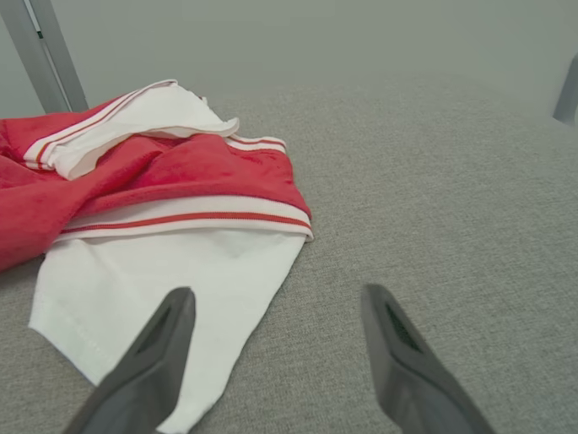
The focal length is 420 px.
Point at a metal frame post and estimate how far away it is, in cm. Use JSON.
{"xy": [35, 39], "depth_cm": 64.1}
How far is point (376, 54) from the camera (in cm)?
75.3
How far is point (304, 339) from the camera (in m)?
0.189
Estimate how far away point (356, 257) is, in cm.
22.1
